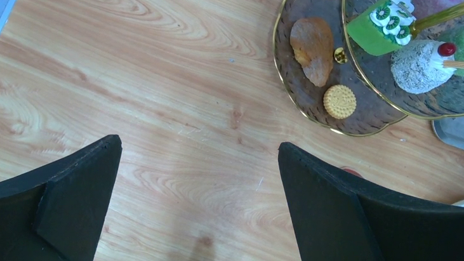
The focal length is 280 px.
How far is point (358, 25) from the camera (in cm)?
26.6
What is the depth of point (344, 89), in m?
0.387
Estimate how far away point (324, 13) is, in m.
0.388
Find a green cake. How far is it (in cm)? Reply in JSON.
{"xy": [379, 29], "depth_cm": 25.2}
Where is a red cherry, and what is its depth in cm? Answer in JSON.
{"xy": [447, 48], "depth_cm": 25.7}
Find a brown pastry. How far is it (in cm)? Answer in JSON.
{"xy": [312, 39], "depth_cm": 37.3}
